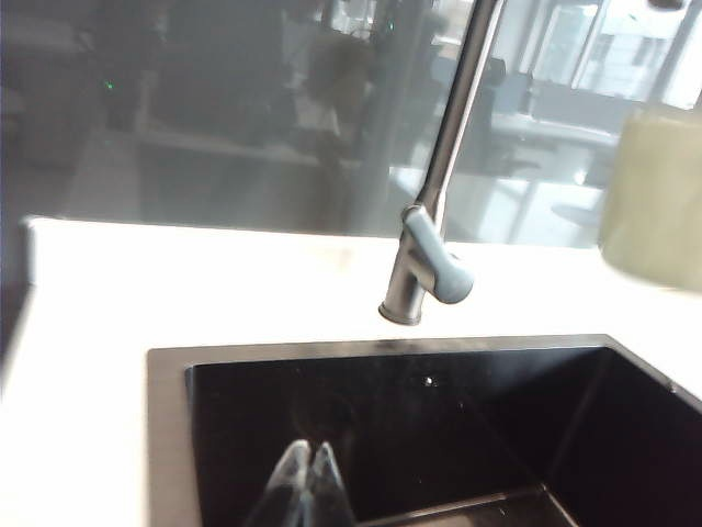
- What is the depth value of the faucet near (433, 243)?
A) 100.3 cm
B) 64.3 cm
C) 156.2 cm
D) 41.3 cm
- D) 41.3 cm
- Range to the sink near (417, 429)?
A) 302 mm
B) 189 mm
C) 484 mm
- C) 484 mm
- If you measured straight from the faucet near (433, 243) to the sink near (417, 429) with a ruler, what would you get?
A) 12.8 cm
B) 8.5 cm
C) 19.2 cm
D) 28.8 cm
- C) 19.2 cm
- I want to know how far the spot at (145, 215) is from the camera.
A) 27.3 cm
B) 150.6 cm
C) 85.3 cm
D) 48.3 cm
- D) 48.3 cm
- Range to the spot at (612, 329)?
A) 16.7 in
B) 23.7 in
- B) 23.7 in
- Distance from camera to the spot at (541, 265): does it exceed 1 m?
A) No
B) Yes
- A) No
